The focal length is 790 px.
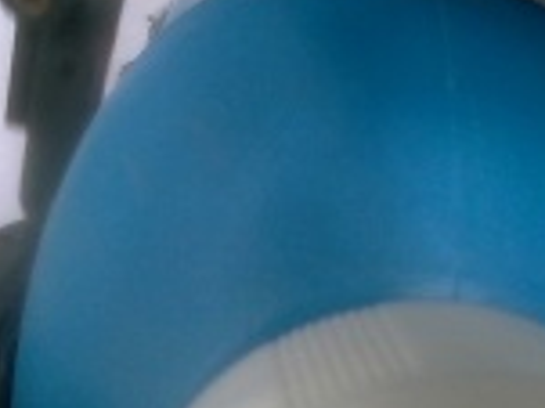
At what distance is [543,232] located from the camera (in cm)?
8.0

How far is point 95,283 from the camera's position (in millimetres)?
83

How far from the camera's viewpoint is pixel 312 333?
69 mm

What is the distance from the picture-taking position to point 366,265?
0.245 ft

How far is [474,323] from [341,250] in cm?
1.4

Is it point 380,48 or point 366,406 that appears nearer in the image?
point 366,406

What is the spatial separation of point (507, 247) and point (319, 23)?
30 mm

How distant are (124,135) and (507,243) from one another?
0.136 ft

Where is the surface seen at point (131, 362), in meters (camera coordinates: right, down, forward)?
(-0.014, 0.016, 0.079)

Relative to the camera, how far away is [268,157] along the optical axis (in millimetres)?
78

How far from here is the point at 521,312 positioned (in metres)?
0.077

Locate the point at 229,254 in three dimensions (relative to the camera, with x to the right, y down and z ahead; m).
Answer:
(-0.004, 0.005, 0.076)

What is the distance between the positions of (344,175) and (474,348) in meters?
0.021

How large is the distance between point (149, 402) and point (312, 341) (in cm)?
2.0

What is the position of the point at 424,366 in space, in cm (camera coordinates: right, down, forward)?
(1.2, 1.3, 6.2)

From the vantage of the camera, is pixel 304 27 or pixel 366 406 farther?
pixel 304 27

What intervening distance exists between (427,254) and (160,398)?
29 millimetres

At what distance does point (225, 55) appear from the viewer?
8.5 cm

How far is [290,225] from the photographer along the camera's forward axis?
7.6 cm

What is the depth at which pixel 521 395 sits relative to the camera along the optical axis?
59 mm
